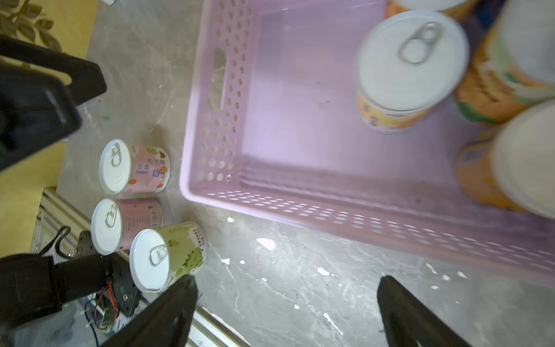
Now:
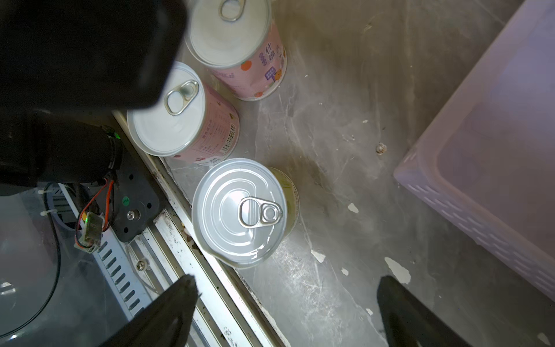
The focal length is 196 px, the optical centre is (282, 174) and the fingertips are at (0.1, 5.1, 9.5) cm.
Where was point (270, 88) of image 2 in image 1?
[165, 178]
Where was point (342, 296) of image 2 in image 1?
[247, 278]
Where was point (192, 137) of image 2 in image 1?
[120, 233]
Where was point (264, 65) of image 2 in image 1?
[146, 173]
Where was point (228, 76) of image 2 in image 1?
[130, 191]
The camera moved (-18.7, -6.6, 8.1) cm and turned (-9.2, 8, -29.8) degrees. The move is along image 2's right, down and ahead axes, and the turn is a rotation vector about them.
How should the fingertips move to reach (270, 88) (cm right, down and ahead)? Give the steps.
In image 1: (165, 178)
Lens distortion: small
With the camera's turn undone = (165, 178) rotated by (9.2, -8, 29.8) degrees = (145, 72)
Disparity in x = 145 - 270 = -125 px
Pixels from centre = 145 - 282 = -137 px
Depth = (focal length * move right - pixels from centre * move ahead) / disparity = (196 * (-18.7) - (-137) * 8.1) / (-125) = (-3665.2 - (-1109.7)) / (-125) = -2555.5 / (-125) = 20.4 cm
Right of the camera ~ -1.2 cm
Down from the camera ~ -8.4 cm
From the fingertips = (right, down, depth) - fingertips = (-1.2, -8.4, 20.4) - (0.1, 5.1, 9.5) = (-1.3, -13.5, 10.9) cm
Between the fingers? no
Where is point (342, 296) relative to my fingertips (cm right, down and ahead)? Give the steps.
In image 1: (247, 278)
Lens distortion: small
With the camera's turn undone = (247, 278) rotated by (9.2, -8, 29.8) degrees = (182, 209)
Disparity in x = 182 - 342 = -160 px
Pixels from centre = 182 - 282 = -100 px
Depth = (focal length * move right - pixels from centre * move ahead) / disparity = (196 * (-18.7) - (-100) * 8.1) / (-160) = (-3665.2 - (-810)) / (-160) = -2855.2 / (-160) = 17.8 cm
Right of the camera ~ 5.5 cm
Down from the camera ~ 10.3 cm
From the fingertips = (right, down, depth) - fingertips = (5.5, 10.3, 17.8) - (0.1, 5.1, 9.5) = (5.4, 5.2, 8.3) cm
Between the fingers? no
